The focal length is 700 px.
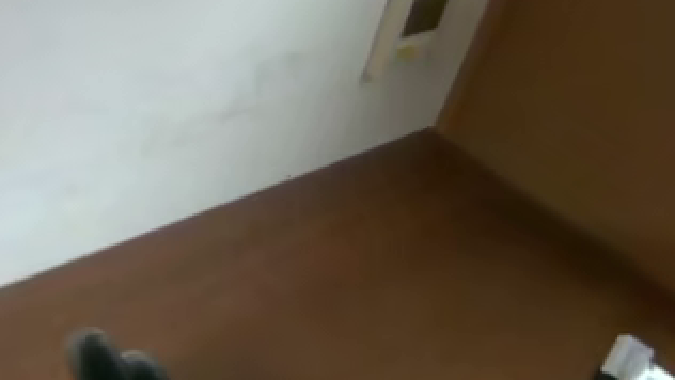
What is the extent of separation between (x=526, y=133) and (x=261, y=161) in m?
0.418

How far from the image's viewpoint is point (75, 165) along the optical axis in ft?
2.036

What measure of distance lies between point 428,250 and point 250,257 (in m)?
0.234

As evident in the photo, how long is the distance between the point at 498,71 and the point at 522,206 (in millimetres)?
198

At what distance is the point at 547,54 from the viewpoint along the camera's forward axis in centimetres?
100.9

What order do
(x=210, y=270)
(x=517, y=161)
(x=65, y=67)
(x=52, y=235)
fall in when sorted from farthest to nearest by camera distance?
1. (x=517, y=161)
2. (x=210, y=270)
3. (x=52, y=235)
4. (x=65, y=67)

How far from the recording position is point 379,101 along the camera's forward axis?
971 mm

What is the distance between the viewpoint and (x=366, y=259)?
838 millimetres

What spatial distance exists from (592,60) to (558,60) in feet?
0.149

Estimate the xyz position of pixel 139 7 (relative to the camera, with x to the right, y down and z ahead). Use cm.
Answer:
(-16.8, -15.5, 57.4)

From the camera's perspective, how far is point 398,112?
103.1 cm

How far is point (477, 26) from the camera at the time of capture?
1050mm

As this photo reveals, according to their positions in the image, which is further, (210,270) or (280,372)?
(210,270)

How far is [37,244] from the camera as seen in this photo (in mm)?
640

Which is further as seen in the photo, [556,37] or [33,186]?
[556,37]

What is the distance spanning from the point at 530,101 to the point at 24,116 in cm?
72.4

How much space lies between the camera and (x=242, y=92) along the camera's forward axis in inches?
29.25

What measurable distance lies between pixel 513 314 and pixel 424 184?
9.47 inches

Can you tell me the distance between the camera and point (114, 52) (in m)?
0.579

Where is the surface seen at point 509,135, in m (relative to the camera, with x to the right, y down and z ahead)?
(0.245, -0.078, 1.075)

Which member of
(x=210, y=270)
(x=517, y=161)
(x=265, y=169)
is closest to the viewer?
(x=210, y=270)

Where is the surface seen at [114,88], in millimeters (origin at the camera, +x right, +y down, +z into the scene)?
(-200, -91, 602)

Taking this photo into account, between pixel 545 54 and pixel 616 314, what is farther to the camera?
pixel 545 54
